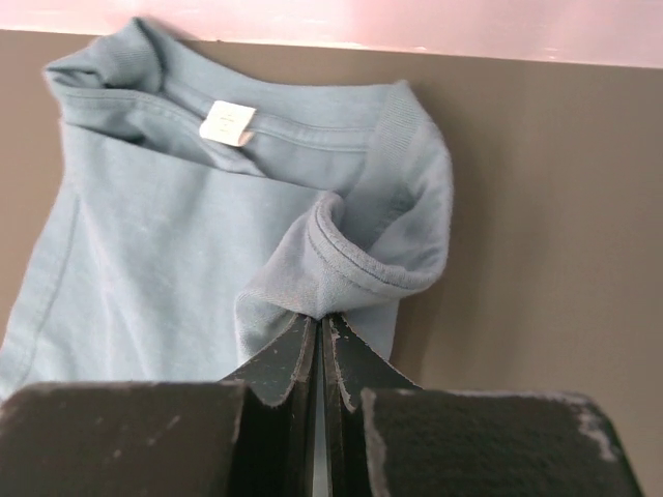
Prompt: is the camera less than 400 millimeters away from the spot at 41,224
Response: Yep

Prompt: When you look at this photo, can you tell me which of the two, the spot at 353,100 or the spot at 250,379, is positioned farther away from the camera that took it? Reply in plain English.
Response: The spot at 353,100 is more distant.

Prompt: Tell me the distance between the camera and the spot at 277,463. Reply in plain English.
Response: 48 millimeters from the camera.

